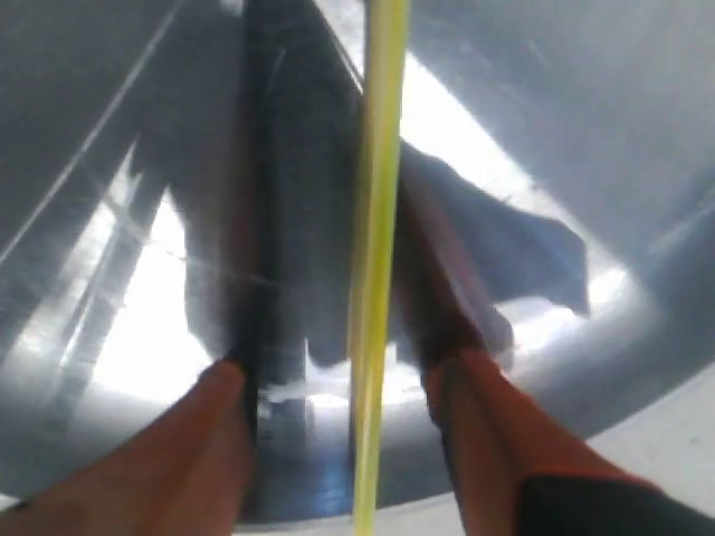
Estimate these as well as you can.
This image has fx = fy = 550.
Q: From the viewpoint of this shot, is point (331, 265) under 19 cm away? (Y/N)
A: Y.
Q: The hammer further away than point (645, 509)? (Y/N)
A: The camera can't see the hammer from here.
